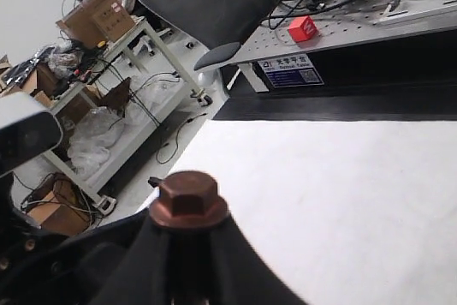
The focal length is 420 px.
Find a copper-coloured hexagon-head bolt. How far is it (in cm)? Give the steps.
Location: (189, 203)
Edge pixels: (189, 171), (189, 229)
Apparent size = 229 − 171 = 58 px
Actual size ≈ 1.5 cm
Depth = focal length × actual size ÷ apparent size = 420 × 1.5 ÷ 58 = 10.9 cm
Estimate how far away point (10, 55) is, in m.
3.211
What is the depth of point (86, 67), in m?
2.244
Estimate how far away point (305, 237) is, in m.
0.463
